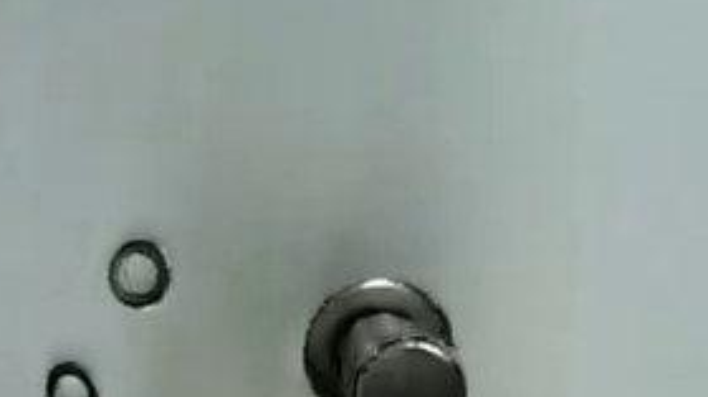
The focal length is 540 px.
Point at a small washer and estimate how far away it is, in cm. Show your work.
Pixel: (140, 274)
Endpoints: (139, 238), (139, 307)
Size in the image = 307 − 238 = 69 px
Actual size ≈ 1.9 cm
Distance from the camera = focal length × actual size / size in the image = 540 × 1.9 / 69 = 14.9 cm
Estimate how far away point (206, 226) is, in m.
0.14
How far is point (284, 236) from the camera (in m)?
0.14
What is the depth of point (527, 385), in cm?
14.0
